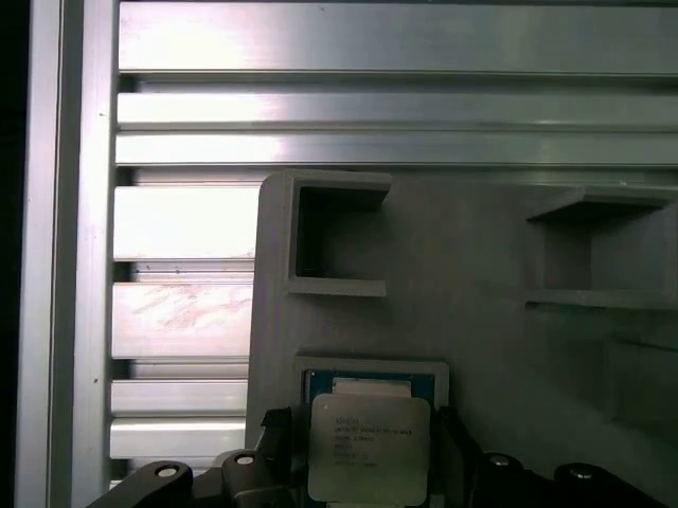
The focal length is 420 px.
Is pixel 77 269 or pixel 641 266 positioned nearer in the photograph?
pixel 641 266

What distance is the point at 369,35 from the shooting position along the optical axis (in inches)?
7.03

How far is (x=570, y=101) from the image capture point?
179 mm

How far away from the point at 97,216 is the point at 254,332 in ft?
0.268

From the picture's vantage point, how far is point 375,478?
0.478 ft

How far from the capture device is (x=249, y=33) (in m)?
0.178

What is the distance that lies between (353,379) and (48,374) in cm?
12.4

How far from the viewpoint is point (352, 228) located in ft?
0.552

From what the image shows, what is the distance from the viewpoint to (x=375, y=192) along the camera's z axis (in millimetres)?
139

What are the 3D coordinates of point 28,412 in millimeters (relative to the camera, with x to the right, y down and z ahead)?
(-124, 62, 167)

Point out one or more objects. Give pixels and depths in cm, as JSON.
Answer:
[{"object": "cpu", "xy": [369, 449], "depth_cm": 14.6}]

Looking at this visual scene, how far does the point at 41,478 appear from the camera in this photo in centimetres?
16.6

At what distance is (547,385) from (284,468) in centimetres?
11.0

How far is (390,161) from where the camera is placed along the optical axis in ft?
0.578

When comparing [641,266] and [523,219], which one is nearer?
[641,266]

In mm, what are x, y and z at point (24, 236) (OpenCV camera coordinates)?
(-128, -9, 171)

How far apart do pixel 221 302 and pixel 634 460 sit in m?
0.177
